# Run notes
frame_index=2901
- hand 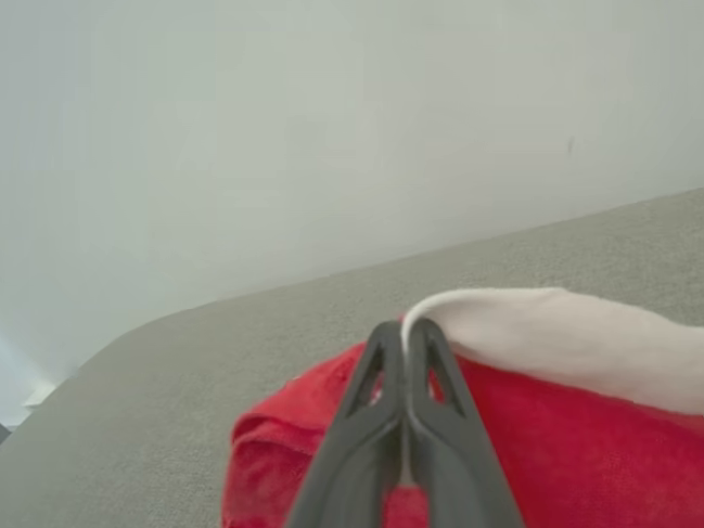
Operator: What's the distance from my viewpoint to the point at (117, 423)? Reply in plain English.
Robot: I'd say 450 millimetres.
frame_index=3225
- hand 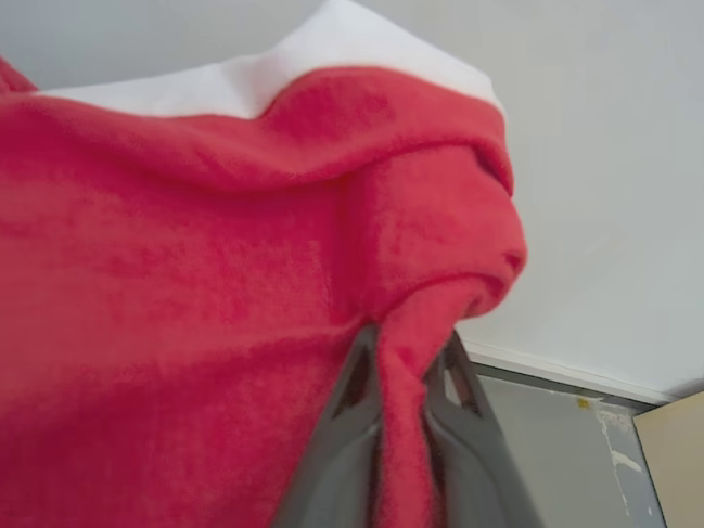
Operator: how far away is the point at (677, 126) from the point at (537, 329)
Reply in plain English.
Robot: 260 millimetres
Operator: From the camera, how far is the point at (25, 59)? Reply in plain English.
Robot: Approximately 351 millimetres.
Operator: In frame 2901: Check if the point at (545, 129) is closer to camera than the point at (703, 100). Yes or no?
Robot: No
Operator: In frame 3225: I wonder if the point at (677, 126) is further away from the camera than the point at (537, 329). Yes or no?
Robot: No
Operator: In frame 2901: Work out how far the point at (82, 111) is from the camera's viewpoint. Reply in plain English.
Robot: 712 millimetres, roughly.
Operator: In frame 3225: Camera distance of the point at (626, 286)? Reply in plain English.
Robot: It's about 512 millimetres away.
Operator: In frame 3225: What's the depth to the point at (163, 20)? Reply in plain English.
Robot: 334 millimetres.
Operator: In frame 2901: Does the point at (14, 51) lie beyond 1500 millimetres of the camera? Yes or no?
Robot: No
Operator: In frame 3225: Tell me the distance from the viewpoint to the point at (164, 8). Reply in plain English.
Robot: I'd say 329 millimetres.
